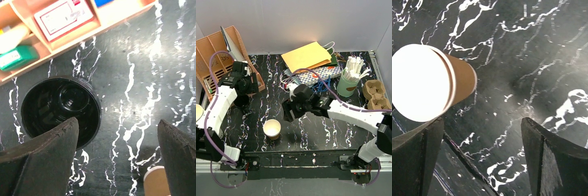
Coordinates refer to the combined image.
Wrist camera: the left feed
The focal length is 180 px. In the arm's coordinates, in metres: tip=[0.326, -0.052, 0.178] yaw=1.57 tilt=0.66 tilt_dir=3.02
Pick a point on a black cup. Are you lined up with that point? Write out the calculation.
Black cup: pixel (60, 107)
Spot straight below the gripper: (110, 89)
Offset right in the picture ≈ -0.079 m
Offset up in the picture ≈ -0.023 m
Picture right, in the arm's axes = (cos(yaw), sin(yaw)) = (cos(1.57), sin(1.57)) = (0.001, 1.000)
Picture up, in the arm's axes = (-sin(yaw), cos(yaw)) = (-1.000, 0.001)
Move = offset right × picture right + offset up × picture up = -0.079 × (0.001, 1.000) + (-0.023) × (-1.000, 0.001) = (0.023, -0.079) m
New position = tip + move = (0.326, -0.052) + (0.023, -0.079) = (0.349, -0.131) m
Distance to move = √(0.023² + (-0.079)²) = 0.082 m
Lined up (within 0.02 m)? 0.082 ≥ 0.02, so no
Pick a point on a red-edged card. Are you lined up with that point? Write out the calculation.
Red-edged card: pixel (64, 16)
Spot straight below the gripper: (110, 89)
Offset right in the picture ≈ -0.060 m
Offset up in the picture ≈ 0.105 m
Picture right, in the arm's axes = (cos(yaw), sin(yaw)) = (cos(1.57), sin(1.57)) = (0.001, 1.000)
Picture up, in the arm's axes = (-sin(yaw), cos(yaw)) = (-1.000, 0.001)
Move = offset right × picture right + offset up × picture up = -0.060 × (0.001, 1.000) + 0.105 × (-1.000, 0.001) = (-0.105, -0.060) m
New position = tip + move = (0.326, -0.052) + (-0.105, -0.060) = (0.221, -0.112) m
Distance to move = √((-0.105)² + (-0.060)²) = 0.121 m
Lined up (within 0.02 m)? 0.121 ≥ 0.02, so no
